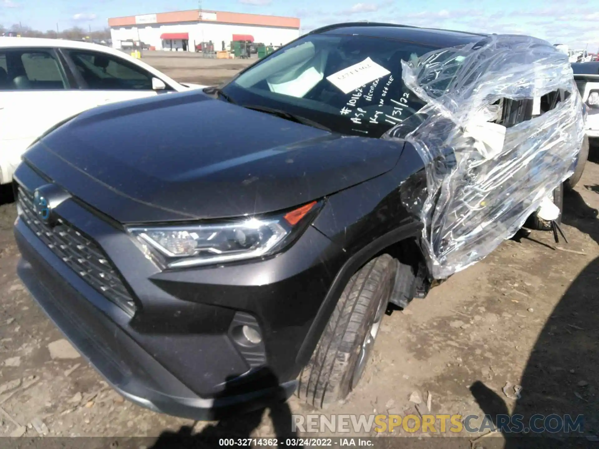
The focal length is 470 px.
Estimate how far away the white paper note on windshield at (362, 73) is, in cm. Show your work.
Edges: (326, 78), (390, 72)
Physical size ≈ 38.5 cm
Size in the image = sqrt((390 - 326)^2 + (78 - 72)^2) = 64 px
Distance = focal length * physical size / size in the image = 470 * 38.5 / 64 = 282.7 cm
